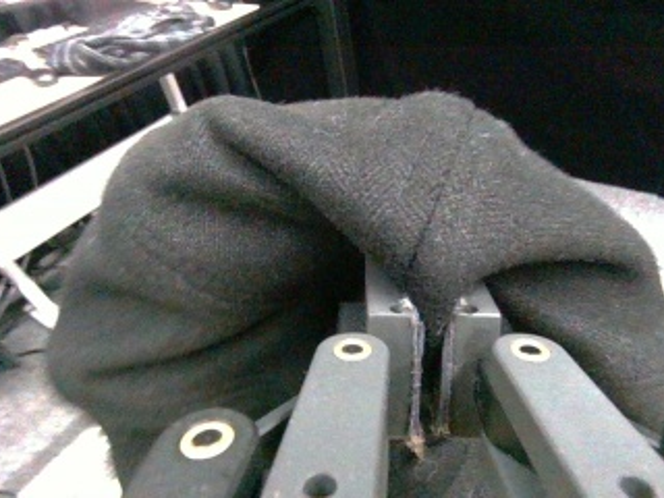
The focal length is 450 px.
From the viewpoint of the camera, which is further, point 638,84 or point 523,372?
point 638,84

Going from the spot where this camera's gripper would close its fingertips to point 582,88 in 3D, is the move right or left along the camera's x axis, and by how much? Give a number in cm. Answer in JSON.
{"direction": "right", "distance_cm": 71.3}

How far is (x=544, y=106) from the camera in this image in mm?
1359

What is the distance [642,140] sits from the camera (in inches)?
49.57

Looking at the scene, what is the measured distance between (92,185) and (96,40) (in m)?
0.68

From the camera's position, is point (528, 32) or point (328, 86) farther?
point (328, 86)

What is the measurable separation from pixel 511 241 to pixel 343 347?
0.117 ft

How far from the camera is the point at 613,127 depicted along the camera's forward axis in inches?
50.52

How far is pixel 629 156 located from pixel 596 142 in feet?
0.35

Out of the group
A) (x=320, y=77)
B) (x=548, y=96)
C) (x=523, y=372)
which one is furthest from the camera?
(x=320, y=77)

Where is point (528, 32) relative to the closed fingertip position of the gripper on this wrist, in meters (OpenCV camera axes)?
(0.534, -0.621, 1.109)

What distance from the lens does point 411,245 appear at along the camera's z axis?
0.08 metres

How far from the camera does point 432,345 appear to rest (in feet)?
0.28

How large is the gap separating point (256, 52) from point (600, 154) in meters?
1.22

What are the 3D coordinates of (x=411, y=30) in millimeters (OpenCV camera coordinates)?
(254, -693, 1403)

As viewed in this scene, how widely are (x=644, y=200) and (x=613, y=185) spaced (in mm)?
108

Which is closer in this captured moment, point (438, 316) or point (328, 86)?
point (438, 316)

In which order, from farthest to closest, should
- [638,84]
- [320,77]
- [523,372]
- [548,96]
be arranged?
1. [320,77]
2. [548,96]
3. [638,84]
4. [523,372]

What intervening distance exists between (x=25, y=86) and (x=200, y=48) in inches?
15.21

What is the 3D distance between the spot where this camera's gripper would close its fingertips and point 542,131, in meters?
1.53

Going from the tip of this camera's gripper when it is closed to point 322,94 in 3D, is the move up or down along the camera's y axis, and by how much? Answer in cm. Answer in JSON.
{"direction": "up", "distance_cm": 54.9}

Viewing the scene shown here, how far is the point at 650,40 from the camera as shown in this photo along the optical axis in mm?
1071

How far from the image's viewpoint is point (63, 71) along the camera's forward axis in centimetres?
107.9

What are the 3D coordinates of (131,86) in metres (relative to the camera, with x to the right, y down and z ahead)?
(-0.437, -0.359, 1.031)

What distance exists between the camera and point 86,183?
1.59m

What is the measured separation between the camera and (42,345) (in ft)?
4.99

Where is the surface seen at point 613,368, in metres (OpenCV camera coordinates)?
(0.053, 0.023, 0.080)
